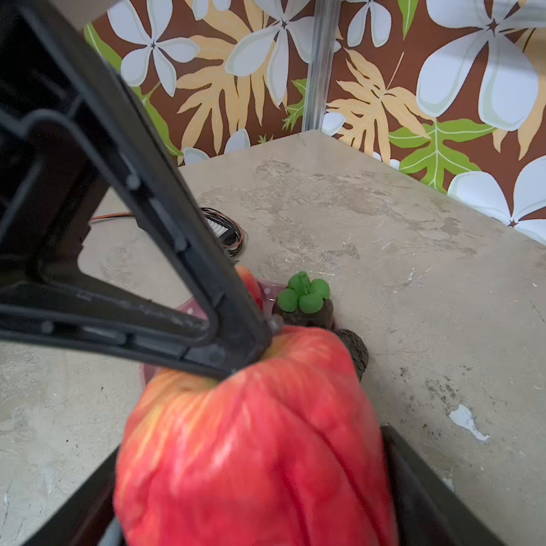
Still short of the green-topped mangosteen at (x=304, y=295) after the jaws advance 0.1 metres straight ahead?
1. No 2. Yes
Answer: 2
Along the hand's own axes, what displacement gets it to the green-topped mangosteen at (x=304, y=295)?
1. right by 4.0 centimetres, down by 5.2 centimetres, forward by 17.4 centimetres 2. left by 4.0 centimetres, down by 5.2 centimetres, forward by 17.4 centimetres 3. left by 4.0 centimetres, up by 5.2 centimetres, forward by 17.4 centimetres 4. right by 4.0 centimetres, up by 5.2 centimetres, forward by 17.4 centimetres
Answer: 1
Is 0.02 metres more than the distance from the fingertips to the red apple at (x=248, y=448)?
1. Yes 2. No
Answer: 2
